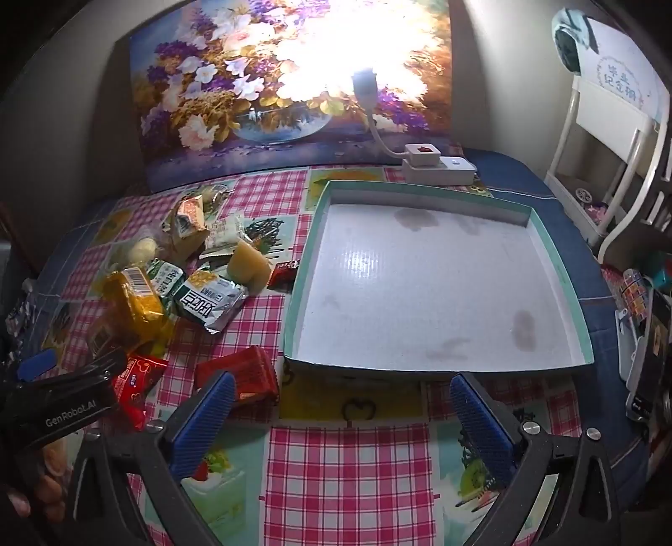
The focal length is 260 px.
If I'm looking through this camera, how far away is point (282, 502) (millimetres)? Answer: 145 millimetres
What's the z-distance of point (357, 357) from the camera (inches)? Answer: 8.3 inches
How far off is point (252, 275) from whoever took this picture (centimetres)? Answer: 25.6 centimetres
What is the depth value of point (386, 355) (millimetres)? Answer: 210 millimetres
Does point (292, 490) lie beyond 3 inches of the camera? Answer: yes
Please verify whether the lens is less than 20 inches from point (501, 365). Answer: yes
